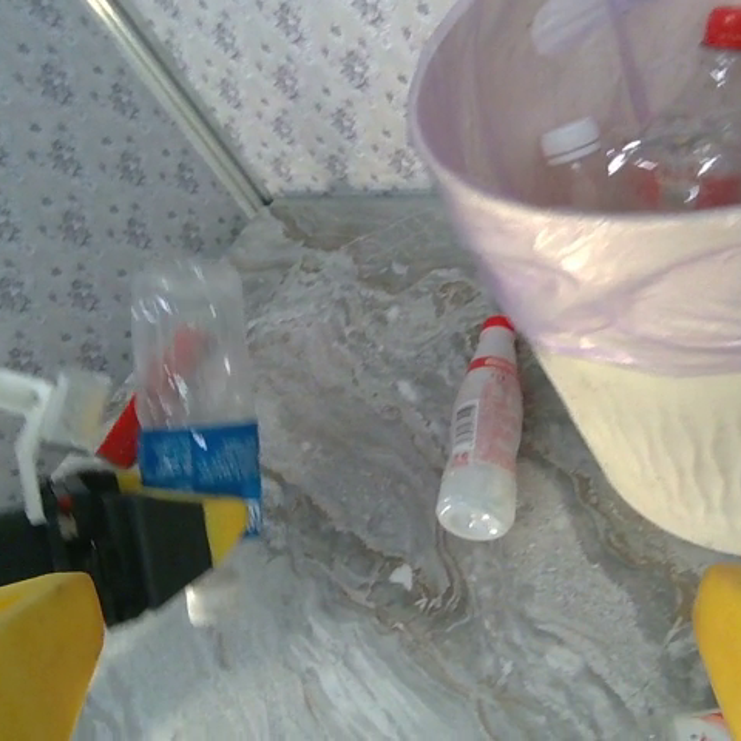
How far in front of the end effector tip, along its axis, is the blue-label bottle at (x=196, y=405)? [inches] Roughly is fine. Looks like 9 inches.
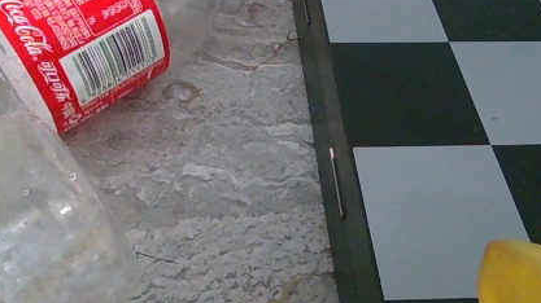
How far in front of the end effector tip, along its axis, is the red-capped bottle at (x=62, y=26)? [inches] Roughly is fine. Looks like 3 inches.
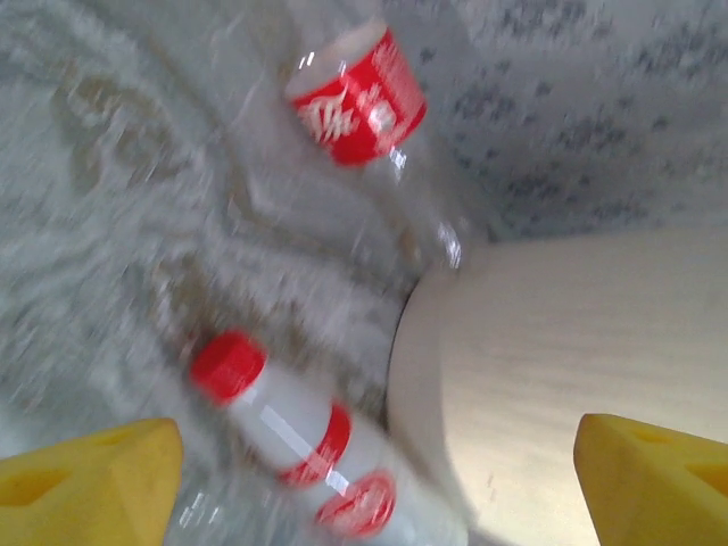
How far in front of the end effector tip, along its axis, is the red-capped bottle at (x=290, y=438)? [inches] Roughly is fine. Looks like 3 inches.
